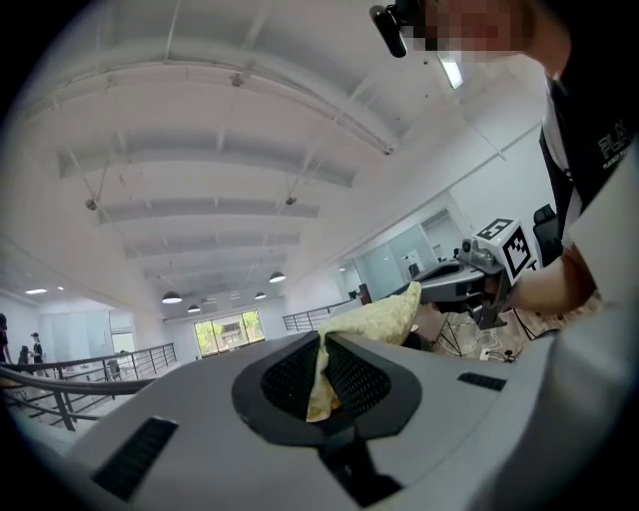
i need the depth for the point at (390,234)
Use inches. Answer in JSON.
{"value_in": 180.9}
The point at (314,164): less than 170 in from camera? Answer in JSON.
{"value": true}
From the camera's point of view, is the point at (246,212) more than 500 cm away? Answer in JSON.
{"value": false}
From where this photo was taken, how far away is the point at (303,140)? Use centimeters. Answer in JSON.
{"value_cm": 227.1}
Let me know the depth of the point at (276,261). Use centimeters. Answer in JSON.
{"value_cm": 632.3}
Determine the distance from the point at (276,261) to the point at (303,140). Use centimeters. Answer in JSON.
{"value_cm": 491.4}
